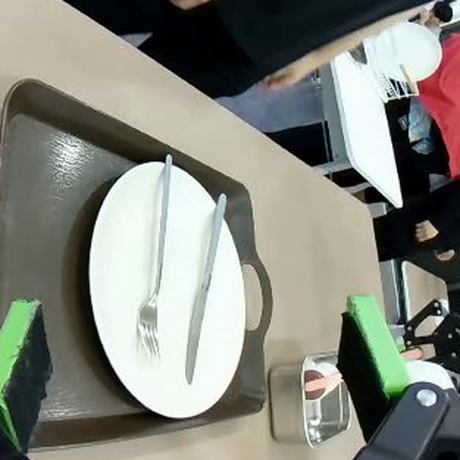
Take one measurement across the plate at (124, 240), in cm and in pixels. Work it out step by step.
Actual span ≈ 25.2 cm
Edges: (152, 163), (181, 418)
Span in the image = sqrt((181 - 152)^2 + (418 - 163)^2) = 257 px
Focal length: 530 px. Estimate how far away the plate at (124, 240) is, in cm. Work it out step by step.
Distance from the camera = focal length * actual span / span in the image = 530 * 25.2 / 257 = 52.0 cm
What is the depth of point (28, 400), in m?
0.116
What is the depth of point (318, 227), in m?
0.941
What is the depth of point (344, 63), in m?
1.491
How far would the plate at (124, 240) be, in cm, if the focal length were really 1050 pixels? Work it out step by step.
Distance from the camera = focal length * actual span / span in the image = 1050 * 25.2 / 257 = 103.0 cm
